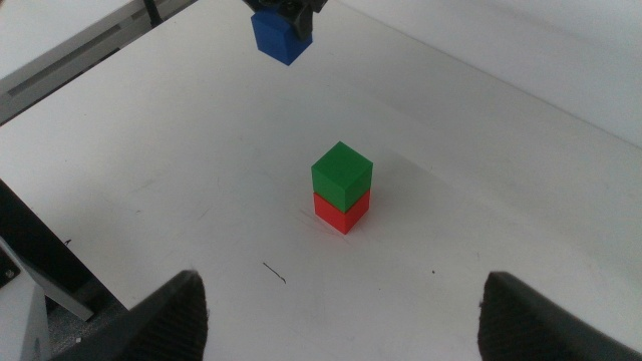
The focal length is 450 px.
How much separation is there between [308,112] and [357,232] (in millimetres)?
203

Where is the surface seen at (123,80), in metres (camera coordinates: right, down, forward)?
(-0.308, -0.154, 0.712)

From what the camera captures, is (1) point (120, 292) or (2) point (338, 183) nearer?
(2) point (338, 183)

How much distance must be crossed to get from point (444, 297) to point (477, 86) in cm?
33.5

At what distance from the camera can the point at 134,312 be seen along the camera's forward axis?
3.57 inches

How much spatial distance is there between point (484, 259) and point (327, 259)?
184mm

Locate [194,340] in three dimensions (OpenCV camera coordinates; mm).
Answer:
(-30, 38, 107)

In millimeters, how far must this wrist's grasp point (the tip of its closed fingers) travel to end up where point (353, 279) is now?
416

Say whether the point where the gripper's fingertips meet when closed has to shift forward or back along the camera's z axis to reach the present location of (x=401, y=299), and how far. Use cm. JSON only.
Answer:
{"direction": "forward", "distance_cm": 39.3}

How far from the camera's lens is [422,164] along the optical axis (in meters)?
0.610

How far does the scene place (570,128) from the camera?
2.101ft

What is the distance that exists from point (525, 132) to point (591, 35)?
144mm

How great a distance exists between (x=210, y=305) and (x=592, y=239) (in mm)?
459

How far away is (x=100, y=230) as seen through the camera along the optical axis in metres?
0.570

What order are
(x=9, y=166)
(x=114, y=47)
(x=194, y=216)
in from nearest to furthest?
(x=194, y=216) < (x=9, y=166) < (x=114, y=47)

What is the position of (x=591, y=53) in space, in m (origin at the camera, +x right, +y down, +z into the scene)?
(0.353, -0.165, 0.596)

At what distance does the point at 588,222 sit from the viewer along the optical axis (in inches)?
22.17

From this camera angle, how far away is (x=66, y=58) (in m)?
0.786

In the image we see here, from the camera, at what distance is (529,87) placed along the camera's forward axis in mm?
697

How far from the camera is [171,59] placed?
73.5 centimetres

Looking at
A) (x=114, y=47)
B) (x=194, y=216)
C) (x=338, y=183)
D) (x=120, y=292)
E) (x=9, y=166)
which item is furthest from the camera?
(x=114, y=47)

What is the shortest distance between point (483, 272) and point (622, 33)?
0.337 meters

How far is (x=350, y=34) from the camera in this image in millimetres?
754

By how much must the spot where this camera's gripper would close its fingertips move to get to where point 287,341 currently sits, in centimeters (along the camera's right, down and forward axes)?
(-4.3, 14.2, 37.0)

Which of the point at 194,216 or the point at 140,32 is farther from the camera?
the point at 140,32

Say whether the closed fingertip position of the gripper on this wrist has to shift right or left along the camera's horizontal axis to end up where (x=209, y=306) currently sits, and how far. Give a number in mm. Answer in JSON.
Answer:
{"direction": "left", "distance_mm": 133}

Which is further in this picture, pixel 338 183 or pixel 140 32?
pixel 140 32
